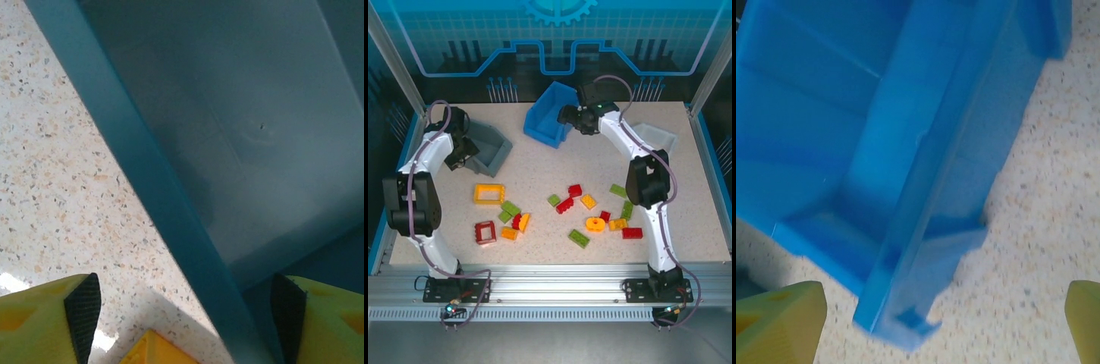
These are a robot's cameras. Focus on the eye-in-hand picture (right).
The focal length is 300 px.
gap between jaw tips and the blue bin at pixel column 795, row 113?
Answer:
approximately 17.1 cm
